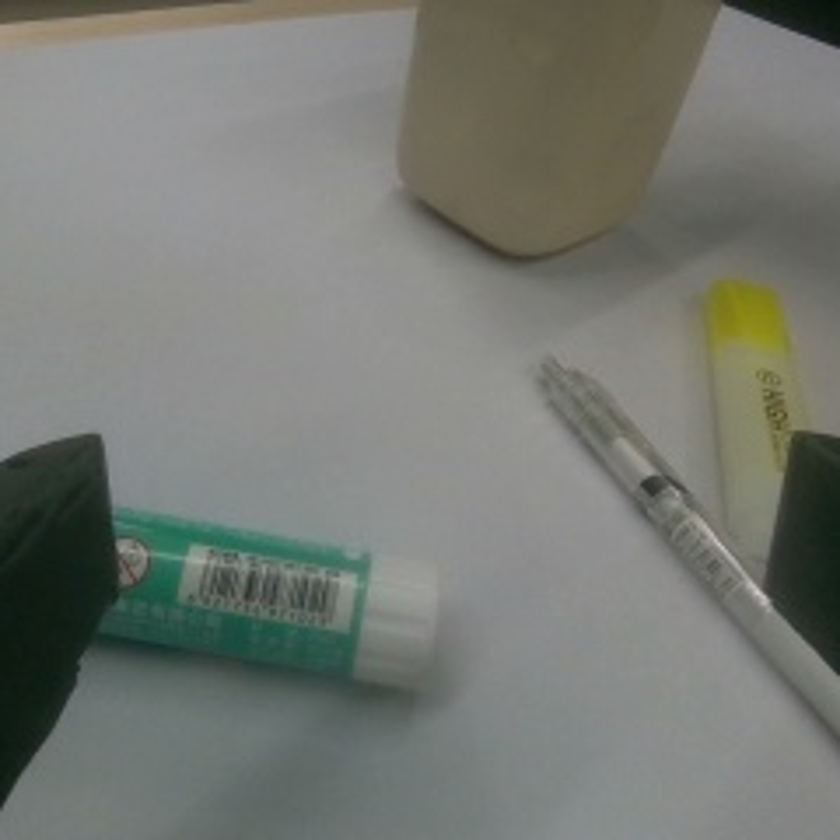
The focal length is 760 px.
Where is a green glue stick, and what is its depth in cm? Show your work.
Pixel: (264, 600)
Endpoints: (260, 661), (282, 541)
Size in pixels = sqrt((282 - 260)**2 + (661 - 541)**2) = 122 px
Physical size ~ 2.3 cm
Depth = focal length * physical size / size in pixels = 760 * 2.3 / 122 = 14.3 cm
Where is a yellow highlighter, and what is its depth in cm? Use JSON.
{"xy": [750, 411], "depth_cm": 21.4}
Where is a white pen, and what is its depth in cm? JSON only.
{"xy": [708, 561], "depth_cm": 18.2}
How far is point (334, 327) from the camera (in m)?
0.245
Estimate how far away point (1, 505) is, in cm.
7.4
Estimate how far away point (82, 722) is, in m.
0.147
